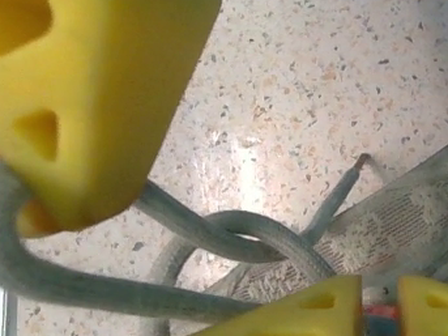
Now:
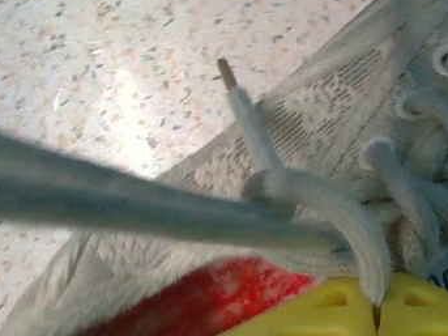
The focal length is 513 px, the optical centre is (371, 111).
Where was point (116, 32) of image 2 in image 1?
[269, 130]
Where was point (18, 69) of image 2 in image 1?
[190, 160]
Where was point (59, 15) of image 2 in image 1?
[223, 115]
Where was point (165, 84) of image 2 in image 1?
[307, 177]
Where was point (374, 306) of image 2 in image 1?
on the gripper
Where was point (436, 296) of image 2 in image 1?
on the gripper
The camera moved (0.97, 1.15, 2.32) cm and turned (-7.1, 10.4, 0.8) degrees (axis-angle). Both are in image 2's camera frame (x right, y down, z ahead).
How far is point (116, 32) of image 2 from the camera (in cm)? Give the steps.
Match in image 1: (269, 130)
Lens distortion: small
Without the rotation = (269, 130) rotated by (7.1, -10.4, -0.8) degrees = (167, 68)
Disparity in x = 167 - 116 = 51 px
Pixels from centre = 167 - 371 = -204 px
Depth = (focal length * move right - pixels from centre * move ahead) / disparity = (513 * 0.97 - (-204) * 2.32) / 51 = (497.61 - (-473.28)) / 51 = 970.89 / 51 = 19.0 cm
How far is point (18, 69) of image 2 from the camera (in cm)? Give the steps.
Match in image 1: (190, 160)
Lens distortion: too large to triangulate
Estimated depth: about 18.6 cm
